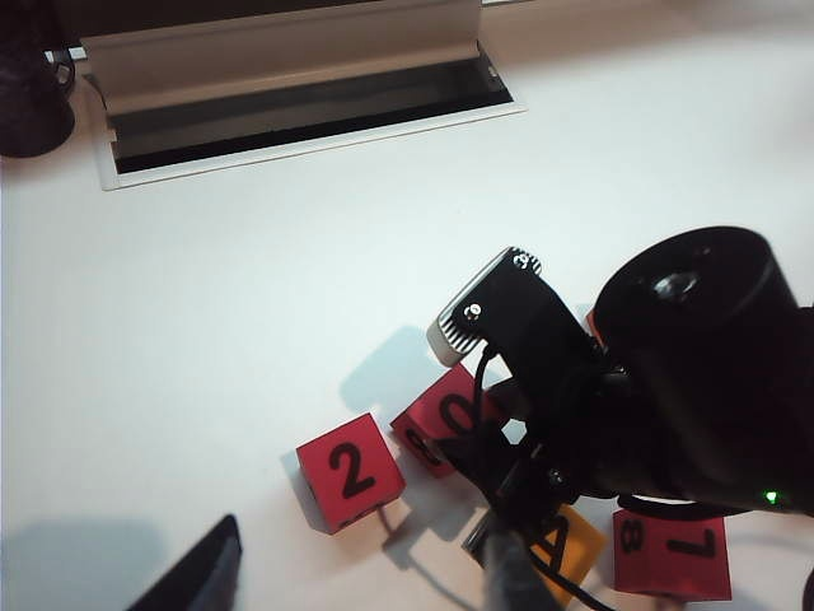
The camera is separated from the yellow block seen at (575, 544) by 14 in.
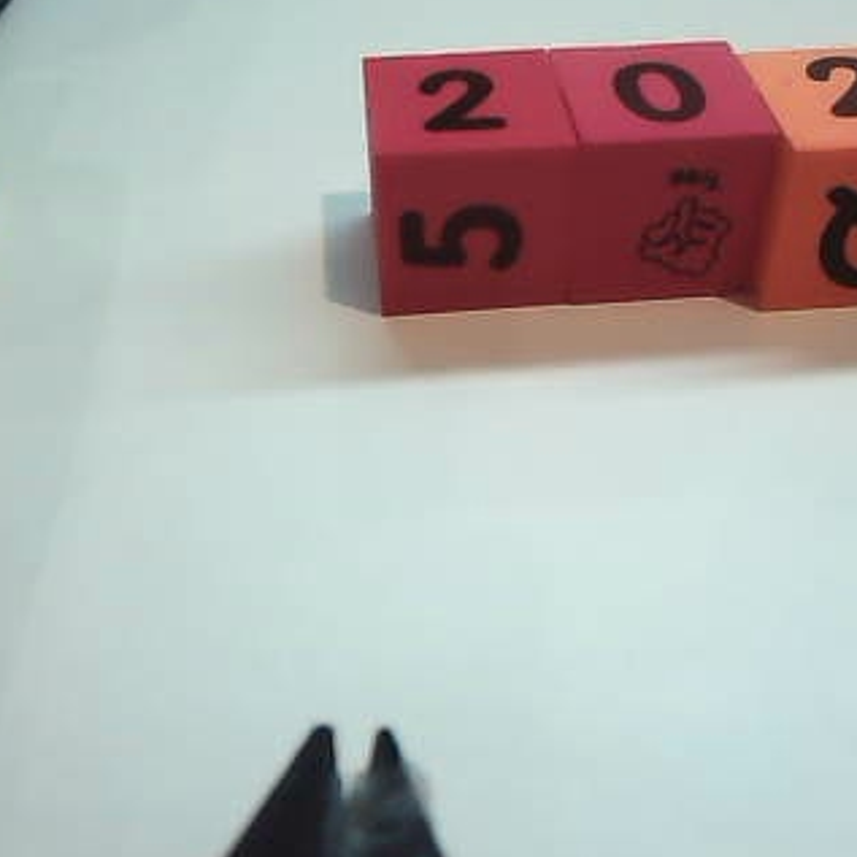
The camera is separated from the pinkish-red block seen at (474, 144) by 12 in.
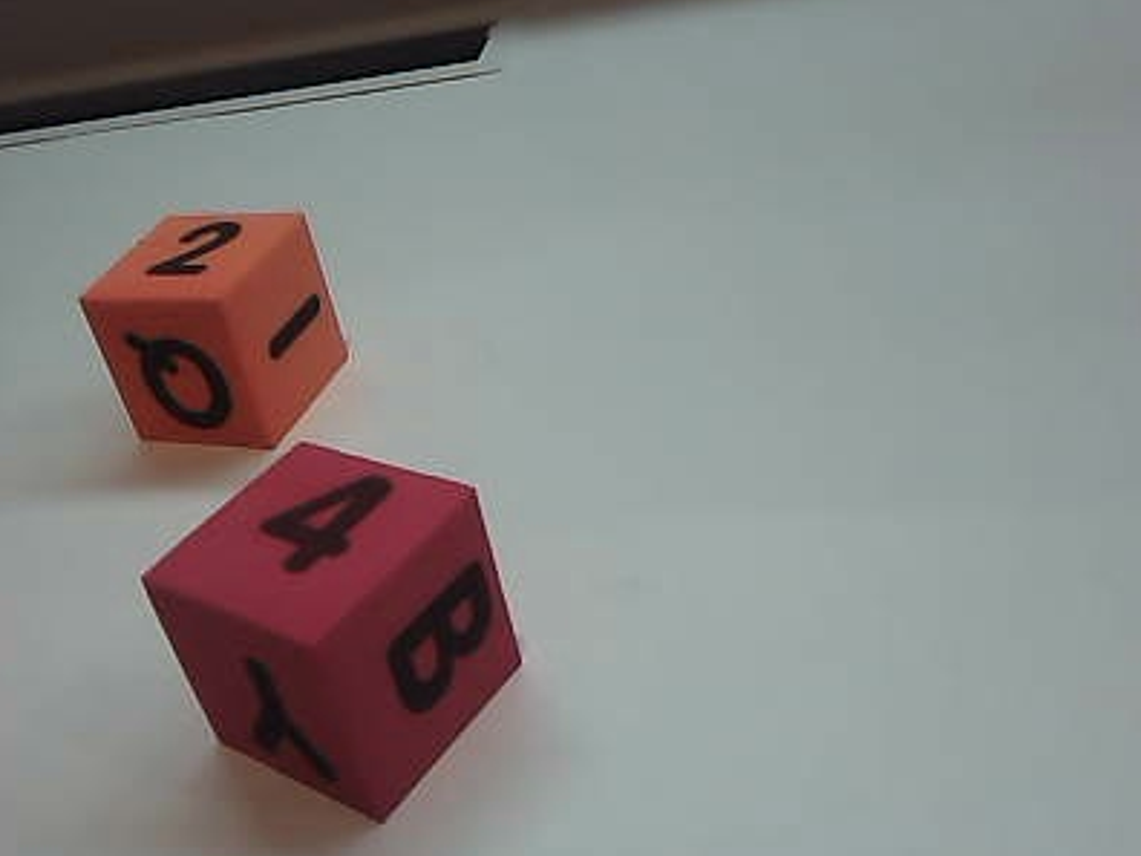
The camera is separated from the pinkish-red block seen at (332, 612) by 10 in.
